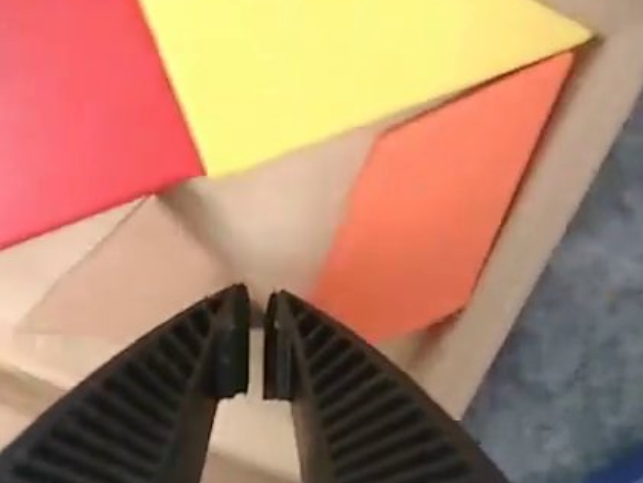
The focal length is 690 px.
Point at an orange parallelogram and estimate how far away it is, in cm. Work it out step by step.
Location: (442, 202)
Endpoints: (370, 150), (505, 214)
Size in pixels = √((505 - 370)² + (214 - 150)²) = 149 px
Physical size ≈ 2.6 cm
Depth = focal length · physical size / size in pixels = 690 · 2.6 / 149 = 12.0 cm
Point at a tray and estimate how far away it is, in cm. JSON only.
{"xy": [579, 139], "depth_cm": 11.7}
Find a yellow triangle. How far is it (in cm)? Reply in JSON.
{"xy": [297, 3], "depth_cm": 11.0}
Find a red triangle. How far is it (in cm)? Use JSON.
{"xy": [23, 139], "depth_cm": 11.3}
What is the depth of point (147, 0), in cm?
11.0
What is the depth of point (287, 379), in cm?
10.8
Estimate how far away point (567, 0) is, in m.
0.112
